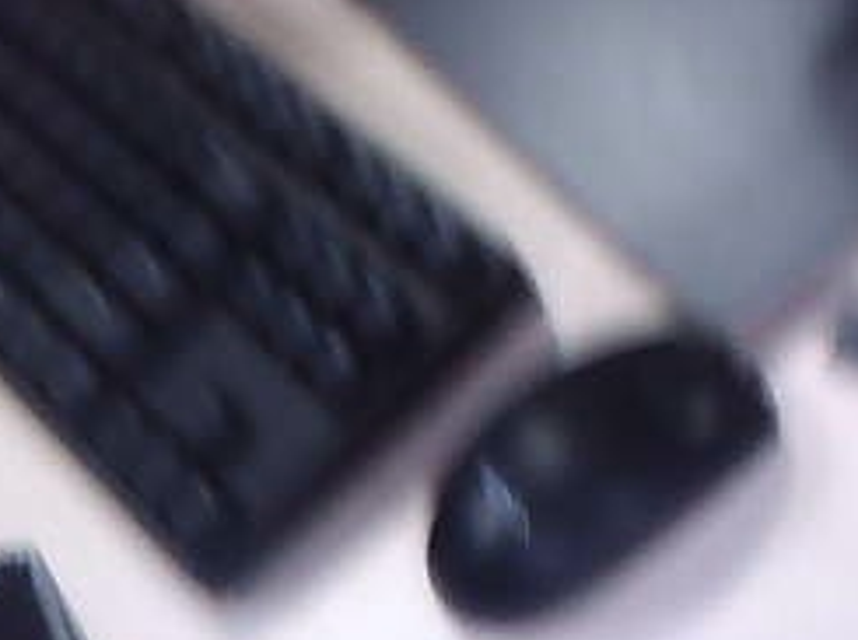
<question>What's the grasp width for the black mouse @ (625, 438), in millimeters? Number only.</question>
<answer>55</answer>
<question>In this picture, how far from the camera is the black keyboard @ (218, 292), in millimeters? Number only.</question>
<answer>495</answer>
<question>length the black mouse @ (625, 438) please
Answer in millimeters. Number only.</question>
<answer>109</answer>
